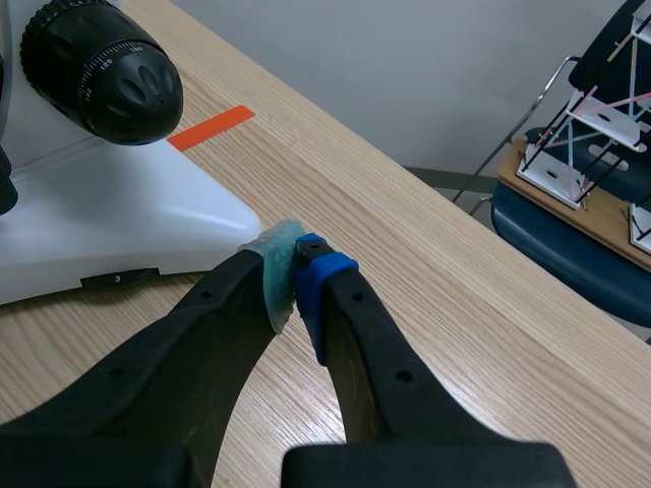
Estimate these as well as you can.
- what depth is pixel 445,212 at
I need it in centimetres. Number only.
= 36.9
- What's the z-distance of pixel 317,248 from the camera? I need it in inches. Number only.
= 4.5
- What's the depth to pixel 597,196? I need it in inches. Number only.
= 37.2
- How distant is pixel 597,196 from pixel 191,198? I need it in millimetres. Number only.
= 1011
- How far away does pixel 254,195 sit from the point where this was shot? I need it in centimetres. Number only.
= 32.9
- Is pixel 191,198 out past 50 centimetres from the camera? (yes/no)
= No
